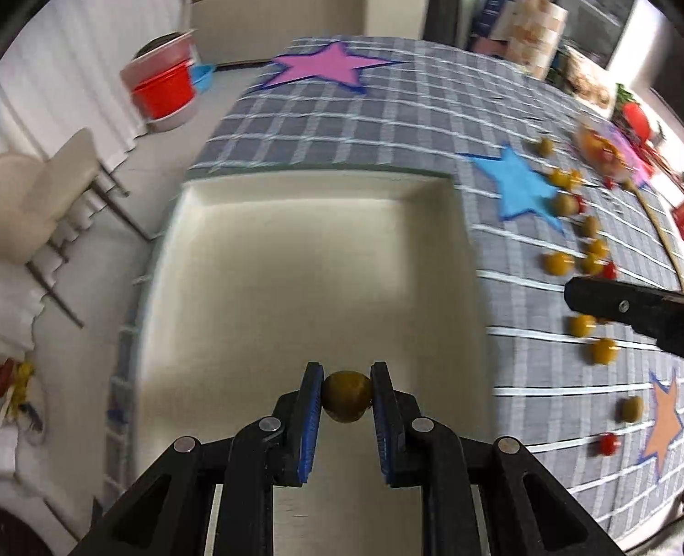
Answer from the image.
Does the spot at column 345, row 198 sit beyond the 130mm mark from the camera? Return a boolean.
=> true
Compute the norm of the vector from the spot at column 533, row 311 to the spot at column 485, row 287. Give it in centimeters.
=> Straight line: 4.7cm.
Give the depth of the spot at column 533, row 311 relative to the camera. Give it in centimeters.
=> 18.1cm from the camera.
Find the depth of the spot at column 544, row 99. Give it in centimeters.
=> Roughly 34.5cm from the viewpoint.
